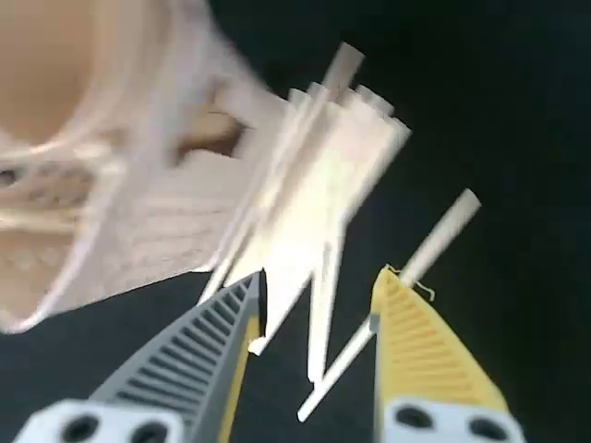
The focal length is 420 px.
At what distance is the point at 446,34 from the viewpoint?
0.28 meters

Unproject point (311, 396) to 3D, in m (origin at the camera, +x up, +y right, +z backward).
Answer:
(-0.130, 0.019, -0.304)

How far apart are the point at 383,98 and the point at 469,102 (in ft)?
0.18

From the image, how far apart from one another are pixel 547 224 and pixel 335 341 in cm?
15.6

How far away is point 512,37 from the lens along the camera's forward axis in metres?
0.27

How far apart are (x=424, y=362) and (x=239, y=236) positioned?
0.785ft

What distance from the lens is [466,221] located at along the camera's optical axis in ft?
0.90

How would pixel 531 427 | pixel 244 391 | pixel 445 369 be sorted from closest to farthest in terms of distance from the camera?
pixel 445 369, pixel 531 427, pixel 244 391

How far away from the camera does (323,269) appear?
0.30 meters

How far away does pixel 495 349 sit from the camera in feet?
0.88

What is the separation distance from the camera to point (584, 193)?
0.26 m

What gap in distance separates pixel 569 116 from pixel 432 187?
9.0cm

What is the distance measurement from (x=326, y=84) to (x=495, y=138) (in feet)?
0.39

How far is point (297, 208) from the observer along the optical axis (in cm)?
30.6

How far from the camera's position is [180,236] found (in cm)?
24.3

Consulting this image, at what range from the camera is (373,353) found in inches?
11.25

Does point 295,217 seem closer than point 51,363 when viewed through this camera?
Yes

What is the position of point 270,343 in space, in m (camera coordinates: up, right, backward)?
(-0.095, -0.011, -0.313)

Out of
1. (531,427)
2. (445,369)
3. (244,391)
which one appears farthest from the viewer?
(244,391)

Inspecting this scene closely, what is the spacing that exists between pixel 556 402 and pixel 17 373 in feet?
1.43

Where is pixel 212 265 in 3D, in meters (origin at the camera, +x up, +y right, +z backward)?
(-0.038, -0.056, -0.324)

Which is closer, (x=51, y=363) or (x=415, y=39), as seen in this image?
(x=415, y=39)

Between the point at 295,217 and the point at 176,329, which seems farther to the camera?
the point at 295,217
